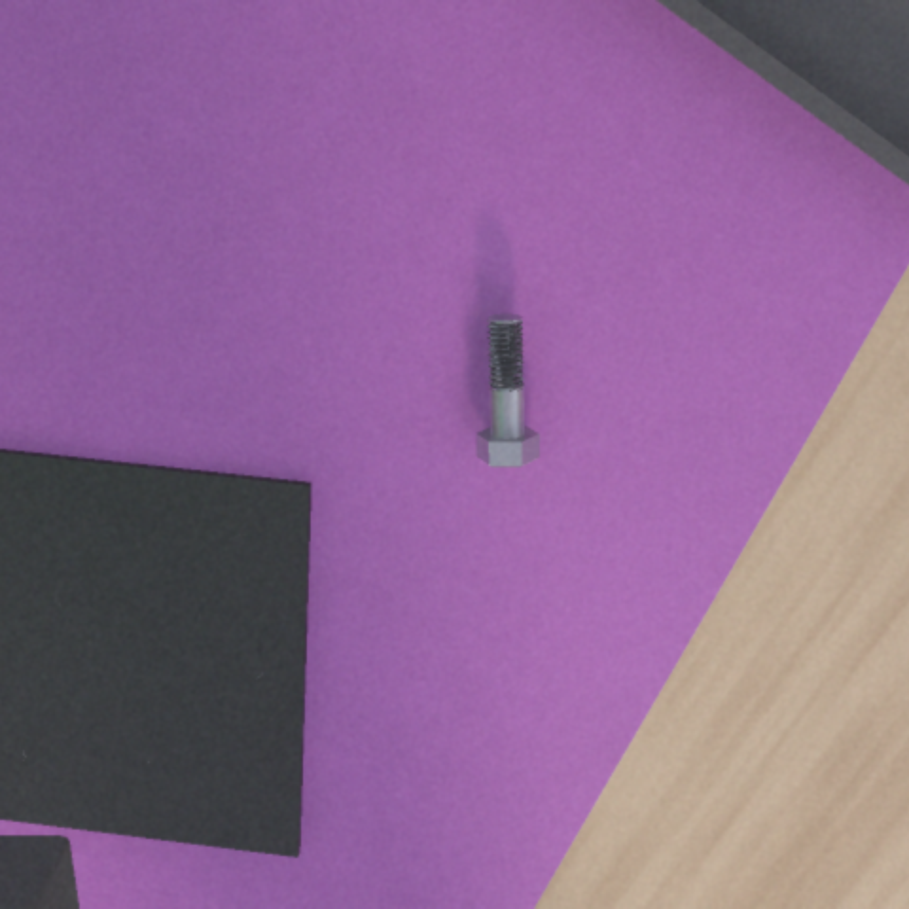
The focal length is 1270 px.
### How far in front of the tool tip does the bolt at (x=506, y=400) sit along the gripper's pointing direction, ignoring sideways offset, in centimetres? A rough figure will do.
Around 18 cm.

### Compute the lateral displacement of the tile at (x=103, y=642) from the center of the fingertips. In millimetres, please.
Left: 99 mm.

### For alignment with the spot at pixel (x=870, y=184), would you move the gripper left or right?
Right.

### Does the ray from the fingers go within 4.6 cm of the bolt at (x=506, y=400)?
Yes.

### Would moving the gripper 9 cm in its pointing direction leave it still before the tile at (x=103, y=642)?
Yes.

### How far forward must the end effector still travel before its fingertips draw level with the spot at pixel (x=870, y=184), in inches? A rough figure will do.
Around 7 in.

